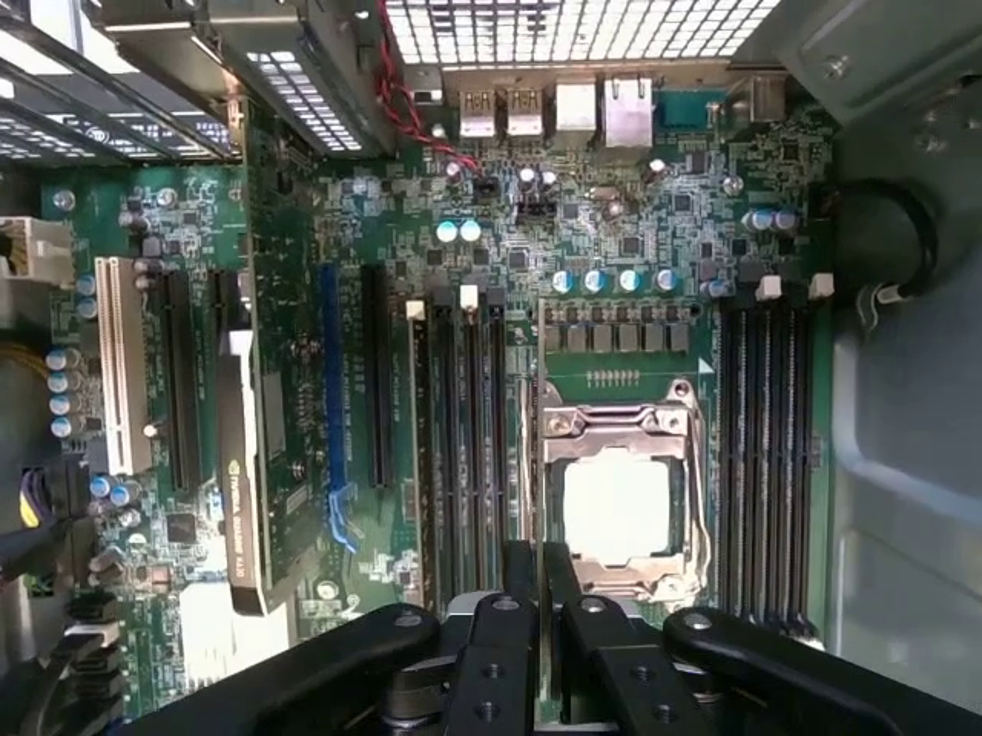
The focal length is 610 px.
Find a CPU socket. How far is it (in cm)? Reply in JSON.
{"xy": [622, 466], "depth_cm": 24.5}
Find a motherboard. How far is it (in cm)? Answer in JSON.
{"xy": [390, 368], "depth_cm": 24.8}
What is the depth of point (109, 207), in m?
0.243
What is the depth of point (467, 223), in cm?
23.6
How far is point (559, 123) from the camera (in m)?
0.213
